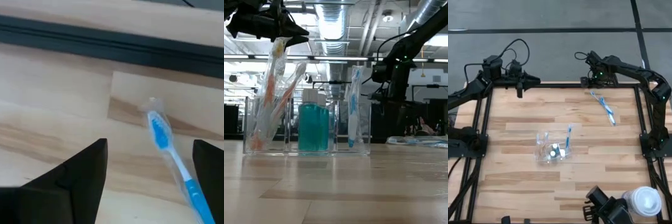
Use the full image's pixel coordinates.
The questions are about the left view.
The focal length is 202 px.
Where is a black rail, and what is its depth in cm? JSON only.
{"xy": [119, 46], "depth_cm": 14.9}
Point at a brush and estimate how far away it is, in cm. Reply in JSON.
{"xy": [172, 152], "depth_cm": 17.1}
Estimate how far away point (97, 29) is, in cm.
14.7
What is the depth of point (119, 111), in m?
0.171
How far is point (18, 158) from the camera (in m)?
0.197
